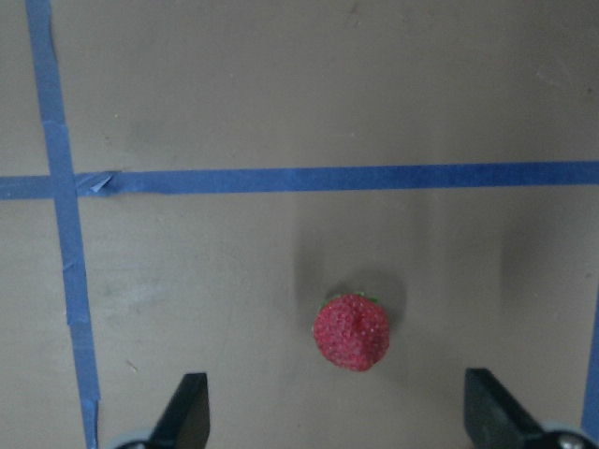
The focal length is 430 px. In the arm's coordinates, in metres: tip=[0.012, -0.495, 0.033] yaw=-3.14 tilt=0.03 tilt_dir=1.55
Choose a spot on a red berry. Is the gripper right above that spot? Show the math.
Red berry: at (350, 331)
Spot straight below the gripper: (331, 366)
Offset right in the image ≈ 0.008 m
Offset up in the image ≈ 0.015 m
Image right, in the arm's axes = (cos(yaw), sin(yaw)) = (cos(-3.14), sin(-3.14)) = (-1.000, -0.002)
Image up, in the arm's axes = (-sin(yaw), cos(yaw)) = (0.002, -1.000)
Move = offset right · image right + offset up · image up = 0.008 · (-1.000, -0.002) + 0.015 · (0.002, -1.000) = (-0.008, -0.015) m
Goal = tip + move = (0.012, -0.495) + (-0.008, -0.015) = (0.004, -0.510) m
Distance to move = √((-0.008)² + (-0.015)²) = 0.017 m
Lined up (within 0.02 m)? 0.017 < 0.02, so yes
